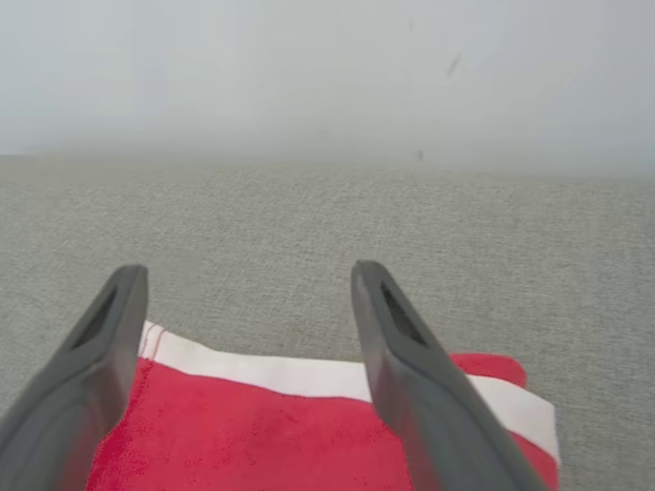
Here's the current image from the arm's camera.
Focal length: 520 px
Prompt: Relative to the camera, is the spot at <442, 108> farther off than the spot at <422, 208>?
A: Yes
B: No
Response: A

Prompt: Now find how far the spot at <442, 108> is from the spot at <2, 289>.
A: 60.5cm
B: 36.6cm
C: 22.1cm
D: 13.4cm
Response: B

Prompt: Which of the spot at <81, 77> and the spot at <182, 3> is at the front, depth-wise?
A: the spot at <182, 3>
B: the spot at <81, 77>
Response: A

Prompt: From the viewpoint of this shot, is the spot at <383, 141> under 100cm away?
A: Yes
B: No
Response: A

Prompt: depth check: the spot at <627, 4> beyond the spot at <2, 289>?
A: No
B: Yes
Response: B

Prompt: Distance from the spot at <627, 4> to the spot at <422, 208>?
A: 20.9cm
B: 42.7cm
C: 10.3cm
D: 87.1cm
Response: A

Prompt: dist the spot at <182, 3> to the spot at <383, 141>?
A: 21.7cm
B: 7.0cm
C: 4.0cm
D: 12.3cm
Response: A

